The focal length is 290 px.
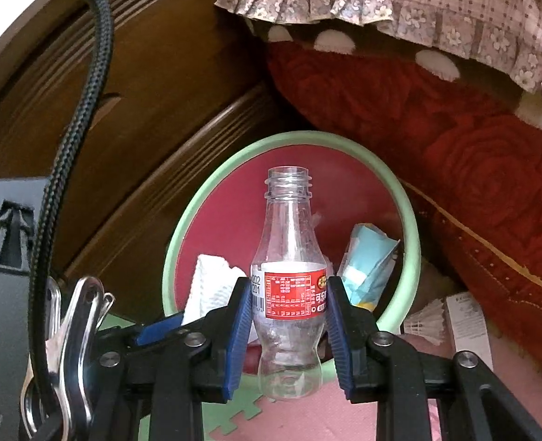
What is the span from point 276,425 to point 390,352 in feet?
1.305

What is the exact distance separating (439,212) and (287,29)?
209 mm

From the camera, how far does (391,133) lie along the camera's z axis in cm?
20.5

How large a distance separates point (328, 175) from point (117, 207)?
20.8 centimetres

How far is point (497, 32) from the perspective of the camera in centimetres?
7.4

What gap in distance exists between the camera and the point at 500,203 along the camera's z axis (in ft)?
0.507

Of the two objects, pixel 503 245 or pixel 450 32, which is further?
pixel 503 245

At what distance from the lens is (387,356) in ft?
0.222

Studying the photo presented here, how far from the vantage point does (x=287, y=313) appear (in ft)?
0.358

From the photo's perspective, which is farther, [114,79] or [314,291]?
[114,79]

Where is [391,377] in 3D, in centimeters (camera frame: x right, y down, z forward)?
(3.0, 4.0, 6.0)

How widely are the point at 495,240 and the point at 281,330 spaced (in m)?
0.200

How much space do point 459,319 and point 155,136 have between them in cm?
40.8

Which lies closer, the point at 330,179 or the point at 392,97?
the point at 392,97

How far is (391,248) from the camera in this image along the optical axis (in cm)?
21.9

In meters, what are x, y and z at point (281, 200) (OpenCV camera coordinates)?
(0.005, -0.008, 0.119)

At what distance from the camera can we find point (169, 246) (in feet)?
0.889

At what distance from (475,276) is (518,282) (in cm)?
6.0

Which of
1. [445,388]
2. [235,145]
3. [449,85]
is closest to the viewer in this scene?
[445,388]

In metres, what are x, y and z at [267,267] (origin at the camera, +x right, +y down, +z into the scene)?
(-0.001, 0.018, 0.111)

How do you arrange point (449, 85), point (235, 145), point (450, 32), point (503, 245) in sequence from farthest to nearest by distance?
point (235, 145)
point (503, 245)
point (449, 85)
point (450, 32)

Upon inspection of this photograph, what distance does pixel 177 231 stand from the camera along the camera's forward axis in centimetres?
27.4

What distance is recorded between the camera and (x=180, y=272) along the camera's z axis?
271 millimetres
